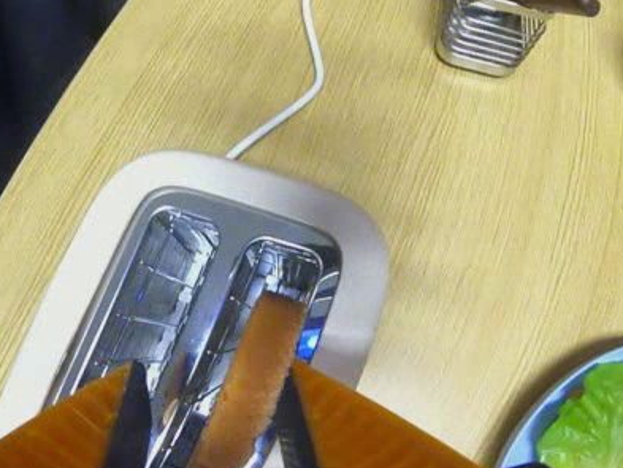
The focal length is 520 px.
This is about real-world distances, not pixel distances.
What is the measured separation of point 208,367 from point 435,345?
20.5 cm

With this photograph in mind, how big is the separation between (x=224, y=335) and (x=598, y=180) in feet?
1.126

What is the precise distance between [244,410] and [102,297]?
0.316 feet

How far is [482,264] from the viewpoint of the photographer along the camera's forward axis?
1.215 ft

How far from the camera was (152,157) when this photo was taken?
21.1 centimetres

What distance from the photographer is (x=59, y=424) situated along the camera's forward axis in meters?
0.108

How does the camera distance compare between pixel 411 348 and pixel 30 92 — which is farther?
pixel 30 92

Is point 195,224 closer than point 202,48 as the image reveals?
Yes

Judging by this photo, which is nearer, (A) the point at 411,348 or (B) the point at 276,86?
(A) the point at 411,348

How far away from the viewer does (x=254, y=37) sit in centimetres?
41.8

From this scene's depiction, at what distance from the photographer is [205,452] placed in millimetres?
133

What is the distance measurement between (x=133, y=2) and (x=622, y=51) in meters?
0.486

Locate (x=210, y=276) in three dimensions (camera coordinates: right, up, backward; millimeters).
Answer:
(-39, -20, -203)

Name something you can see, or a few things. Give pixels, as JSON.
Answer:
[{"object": "wire metal caddy", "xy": [495, 19]}, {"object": "crinkled green lettuce leaf", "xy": [611, 430]}]

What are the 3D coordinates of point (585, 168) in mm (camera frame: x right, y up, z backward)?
(231, 51, -389)

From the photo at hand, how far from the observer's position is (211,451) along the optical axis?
133 mm

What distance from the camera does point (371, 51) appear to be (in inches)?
16.35

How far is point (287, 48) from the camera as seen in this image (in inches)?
16.33
